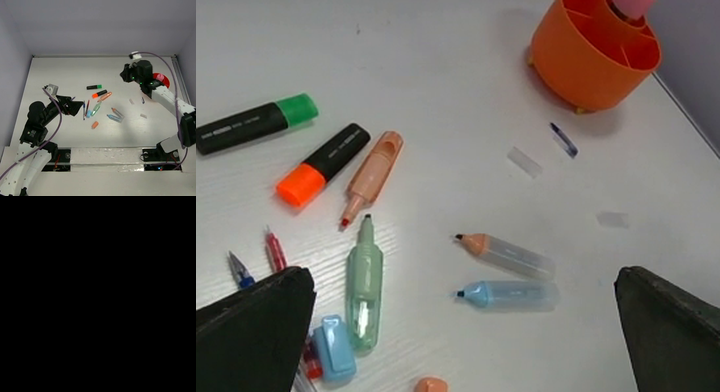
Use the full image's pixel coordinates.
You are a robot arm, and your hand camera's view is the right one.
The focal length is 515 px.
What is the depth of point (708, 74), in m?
0.799
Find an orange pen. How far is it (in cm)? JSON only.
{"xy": [372, 176], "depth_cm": 44.5}
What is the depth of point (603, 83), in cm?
59.8
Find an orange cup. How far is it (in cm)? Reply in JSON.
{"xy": [597, 36], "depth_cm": 60.0}
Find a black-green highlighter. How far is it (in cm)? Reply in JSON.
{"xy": [254, 125], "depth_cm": 41.5}
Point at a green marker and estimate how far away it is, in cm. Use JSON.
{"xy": [364, 284], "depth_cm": 39.4}
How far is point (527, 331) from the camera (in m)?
0.458
